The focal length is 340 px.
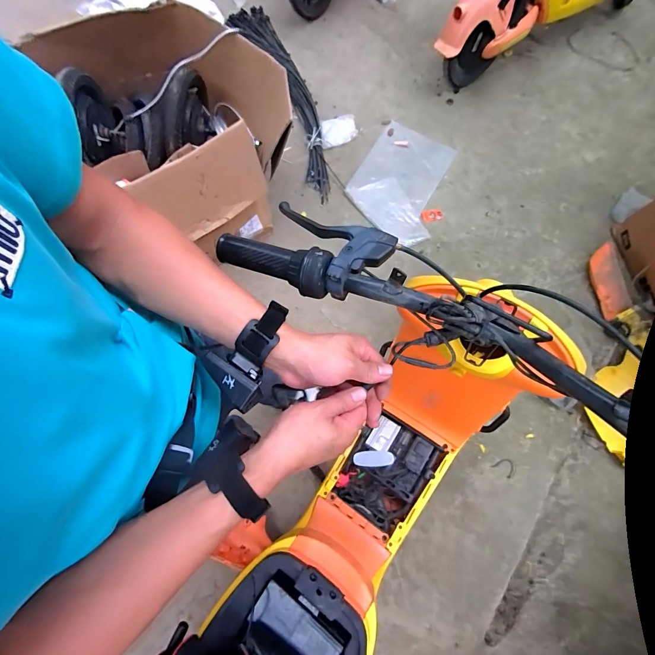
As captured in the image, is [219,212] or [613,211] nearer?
[219,212]

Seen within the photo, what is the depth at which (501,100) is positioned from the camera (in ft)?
5.835

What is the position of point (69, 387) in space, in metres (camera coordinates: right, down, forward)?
(-0.155, 0.036, 0.204)

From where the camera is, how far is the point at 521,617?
3.594 ft

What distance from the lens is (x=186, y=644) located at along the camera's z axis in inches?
21.60

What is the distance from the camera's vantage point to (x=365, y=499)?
0.966m

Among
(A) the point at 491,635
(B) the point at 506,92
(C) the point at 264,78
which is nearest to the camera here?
(A) the point at 491,635

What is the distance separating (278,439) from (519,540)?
1257 millimetres

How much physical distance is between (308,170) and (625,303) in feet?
4.912

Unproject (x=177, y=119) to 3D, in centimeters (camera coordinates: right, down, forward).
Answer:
(-57.1, -79.2, 129.4)

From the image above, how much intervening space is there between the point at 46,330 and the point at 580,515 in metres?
1.566

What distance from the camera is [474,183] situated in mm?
1621

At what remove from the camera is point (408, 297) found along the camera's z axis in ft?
1.174

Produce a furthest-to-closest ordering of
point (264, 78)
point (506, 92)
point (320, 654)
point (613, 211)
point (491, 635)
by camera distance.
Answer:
point (506, 92) → point (613, 211) → point (264, 78) → point (491, 635) → point (320, 654)

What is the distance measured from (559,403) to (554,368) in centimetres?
115.0

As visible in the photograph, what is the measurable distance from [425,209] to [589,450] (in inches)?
45.53

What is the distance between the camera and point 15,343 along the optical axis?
16.9 centimetres

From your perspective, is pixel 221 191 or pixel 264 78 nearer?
pixel 221 191

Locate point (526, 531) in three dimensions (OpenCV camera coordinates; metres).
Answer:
(0.684, 0.700, 1.167)

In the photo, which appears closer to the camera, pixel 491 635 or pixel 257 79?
pixel 491 635

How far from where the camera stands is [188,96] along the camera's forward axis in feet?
4.301

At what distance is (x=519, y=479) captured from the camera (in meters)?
1.213

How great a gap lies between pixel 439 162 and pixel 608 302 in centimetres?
97.9
